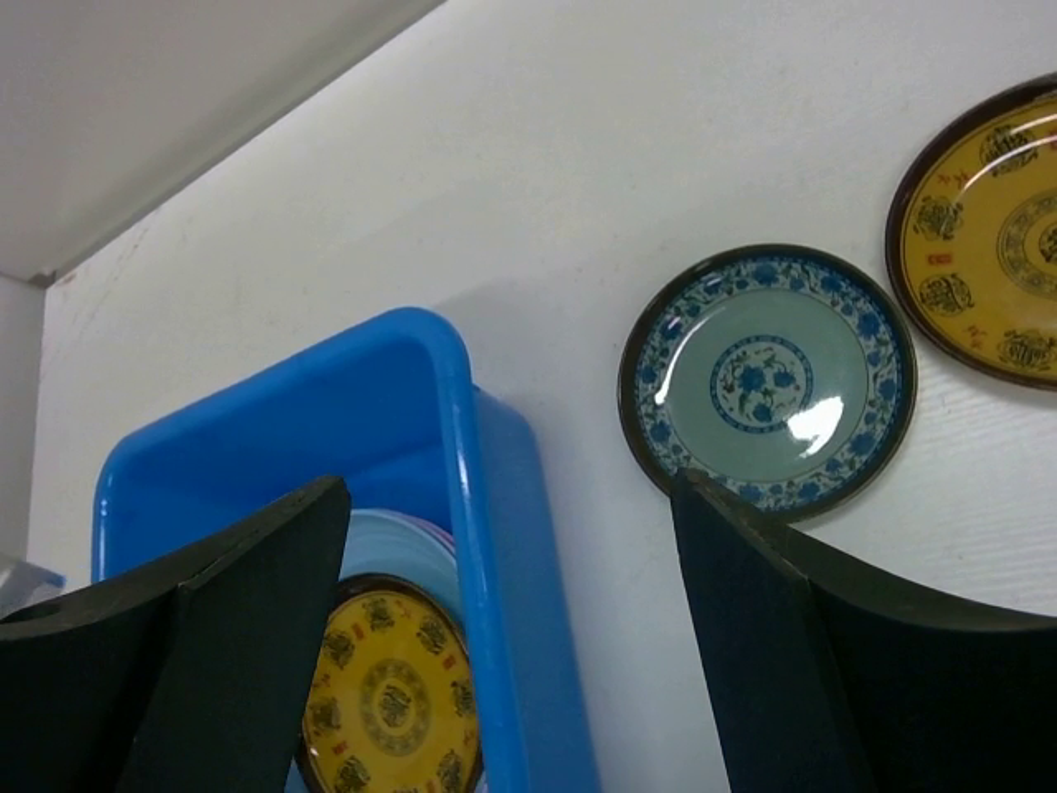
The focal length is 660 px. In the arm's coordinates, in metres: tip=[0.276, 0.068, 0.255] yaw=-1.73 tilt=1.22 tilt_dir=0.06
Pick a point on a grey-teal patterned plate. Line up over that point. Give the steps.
Grey-teal patterned plate: at (768, 370)
Where the gripper would land: (749, 544)
Offset right in the image ≈ 0.021 m
Offset up in the image ≈ 0.088 m
Image right, in the arm's axes = (cos(yaw), sin(yaw)) = (cos(-1.73), sin(-1.73)) = (-0.159, -0.987)
Image up, in the arm's axes = (-sin(yaw), cos(yaw)) = (0.987, -0.159)
Move = offset right · image right + offset up · image up = 0.021 · (-0.159, -0.987) + 0.088 · (0.987, -0.159) = (0.084, -0.035) m
Target = tip + move = (0.276, 0.068) + (0.084, -0.035) = (0.360, 0.033) m
Distance to move = √(0.084² + (-0.035)²) = 0.091 m
Lined up to begin with (within 0.02 m)? 0.091 ≥ 0.02, so no
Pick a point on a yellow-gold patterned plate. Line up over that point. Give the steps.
Yellow-gold patterned plate: at (970, 235)
Where the gripper would land: (749, 544)
Offset right in the image ≈ 0.122 m
Offset up in the image ≈ 0.138 m
Image right, in the arm's axes = (cos(yaw), sin(yaw)) = (cos(-1.73), sin(-1.73)) = (-0.159, -0.987)
Image up, in the arm's axes = (-sin(yaw), cos(yaw)) = (0.987, -0.159)
Move = offset right · image right + offset up · image up = 0.122 · (-0.159, -0.987) + 0.138 · (0.987, -0.159) = (0.117, -0.142) m
Target = tip + move = (0.276, 0.068) + (0.117, -0.142) = (0.393, -0.074) m
Distance to move = √(0.117² + (-0.142)²) = 0.184 m
Lined up to begin with (within 0.02 m)? 0.184 ≥ 0.02, so no
